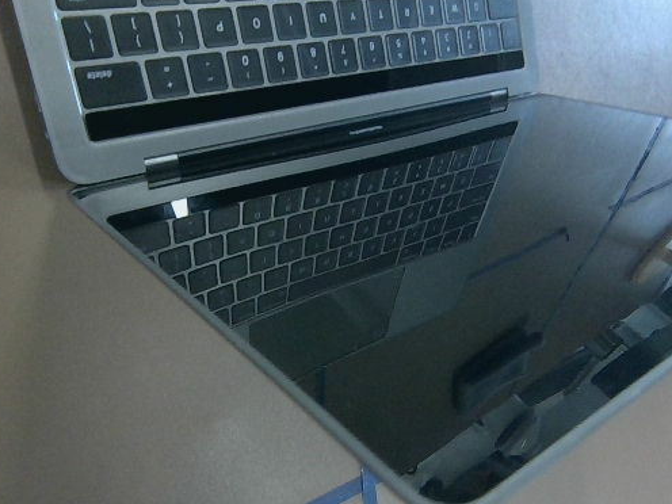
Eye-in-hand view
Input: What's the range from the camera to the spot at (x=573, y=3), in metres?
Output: 0.446
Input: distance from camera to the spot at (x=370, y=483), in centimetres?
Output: 36.5
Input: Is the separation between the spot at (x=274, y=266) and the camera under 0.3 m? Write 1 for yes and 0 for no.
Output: 1
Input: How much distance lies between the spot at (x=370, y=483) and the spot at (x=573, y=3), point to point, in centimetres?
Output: 35.4
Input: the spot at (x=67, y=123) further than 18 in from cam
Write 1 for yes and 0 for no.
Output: 0
